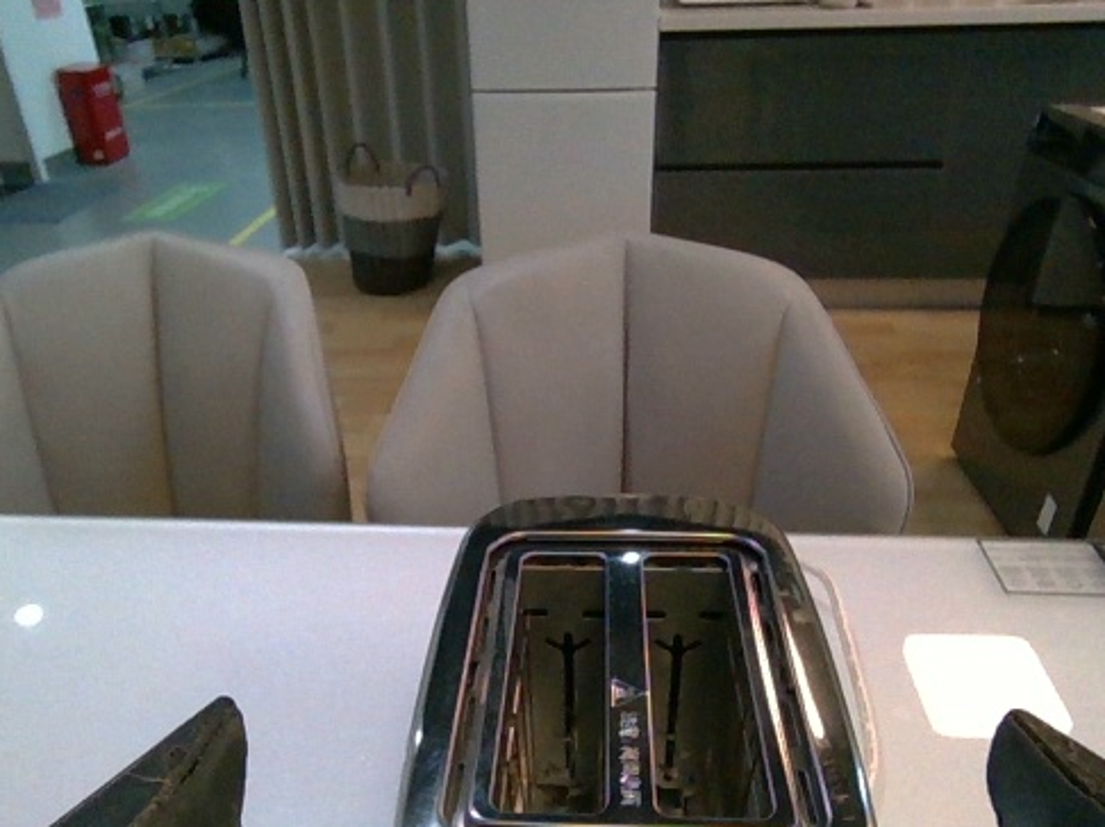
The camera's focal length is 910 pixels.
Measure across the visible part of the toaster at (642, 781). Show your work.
Real size ≈ 14.7 cm
Edge pixels: (403, 781), (867, 781)
Size in pixels = 867 - 403 = 464 px
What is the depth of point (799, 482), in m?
0.85
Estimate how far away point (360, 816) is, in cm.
51.4
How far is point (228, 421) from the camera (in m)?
0.94
